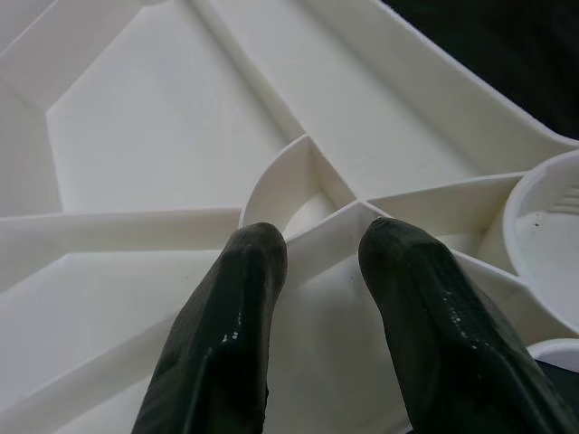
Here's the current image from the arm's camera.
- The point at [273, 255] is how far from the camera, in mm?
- 84 mm
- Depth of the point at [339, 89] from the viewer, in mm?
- 161 mm
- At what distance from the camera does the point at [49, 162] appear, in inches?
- 7.5 in
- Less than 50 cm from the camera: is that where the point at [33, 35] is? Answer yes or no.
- yes
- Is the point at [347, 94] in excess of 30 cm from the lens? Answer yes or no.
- no
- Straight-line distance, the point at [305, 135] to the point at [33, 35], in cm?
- 17.6 cm
